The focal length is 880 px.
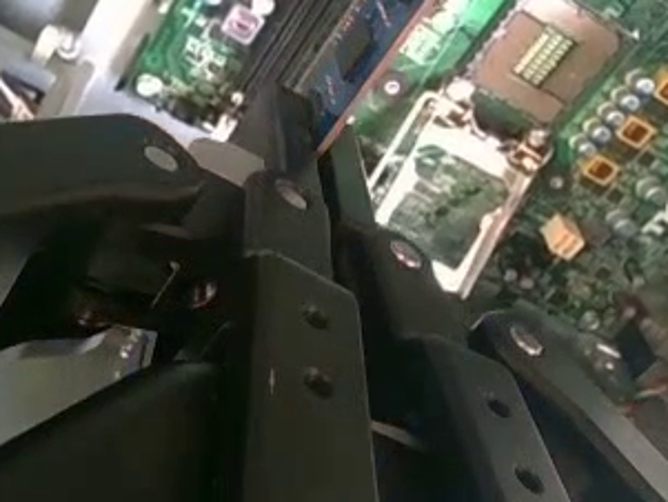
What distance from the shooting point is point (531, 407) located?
0.110 m

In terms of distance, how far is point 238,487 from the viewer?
6.8cm

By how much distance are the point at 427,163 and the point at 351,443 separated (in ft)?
0.830

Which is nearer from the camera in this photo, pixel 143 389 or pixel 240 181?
pixel 143 389

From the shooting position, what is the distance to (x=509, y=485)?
0.081 m

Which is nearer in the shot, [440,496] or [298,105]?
[440,496]

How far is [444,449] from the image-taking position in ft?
0.287

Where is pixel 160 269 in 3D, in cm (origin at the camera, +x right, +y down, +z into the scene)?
(-2.2, 0.2, 10.8)

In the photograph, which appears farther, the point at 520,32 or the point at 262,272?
the point at 520,32

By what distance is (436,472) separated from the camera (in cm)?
8.8

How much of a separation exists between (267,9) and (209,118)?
0.153 ft

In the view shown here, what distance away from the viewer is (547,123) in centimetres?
31.5

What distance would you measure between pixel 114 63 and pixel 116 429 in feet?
0.810

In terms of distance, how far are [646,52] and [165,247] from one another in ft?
0.799

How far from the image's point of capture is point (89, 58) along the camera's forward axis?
0.296m

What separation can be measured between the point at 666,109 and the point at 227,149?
22.9cm

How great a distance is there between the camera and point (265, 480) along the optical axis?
0.069 m

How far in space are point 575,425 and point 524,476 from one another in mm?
23

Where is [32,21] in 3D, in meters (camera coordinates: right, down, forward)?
(-0.107, -0.081, 0.297)

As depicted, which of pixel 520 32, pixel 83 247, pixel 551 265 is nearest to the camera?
pixel 83 247

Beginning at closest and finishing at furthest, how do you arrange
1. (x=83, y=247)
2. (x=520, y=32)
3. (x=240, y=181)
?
(x=83, y=247) → (x=240, y=181) → (x=520, y=32)

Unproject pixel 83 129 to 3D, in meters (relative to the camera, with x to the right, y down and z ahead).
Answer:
(-0.031, -0.015, 0.105)

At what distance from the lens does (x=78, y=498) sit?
0.068m
